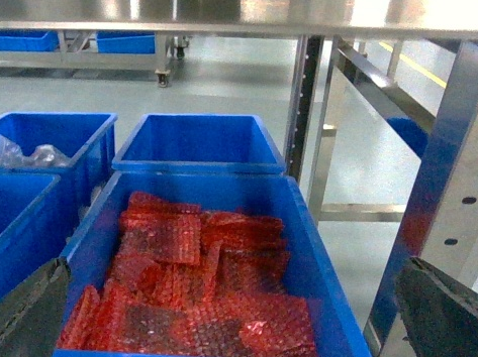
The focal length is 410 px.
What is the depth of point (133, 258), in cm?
64.1
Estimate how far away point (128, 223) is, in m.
0.734
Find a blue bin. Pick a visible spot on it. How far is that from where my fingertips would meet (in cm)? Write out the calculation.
Where the fingertips would meet: at (229, 269), depth: about 10.1 cm
Blue bin: at (173, 143), depth: about 124.1 cm
Ahead = object depth - fingertip depth = 124.1 - 10.1 = 114.0 cm
Right of the fingertips: about -7.1 cm
Down from the fingertips: about -12.9 cm
Straight-line distance = sqrt(ahead^2 + right^2 + down^2) = sqrt(114.0^2 + (-7.1)^2 + (-12.9)^2) = 114.9 cm
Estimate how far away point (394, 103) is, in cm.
62.8
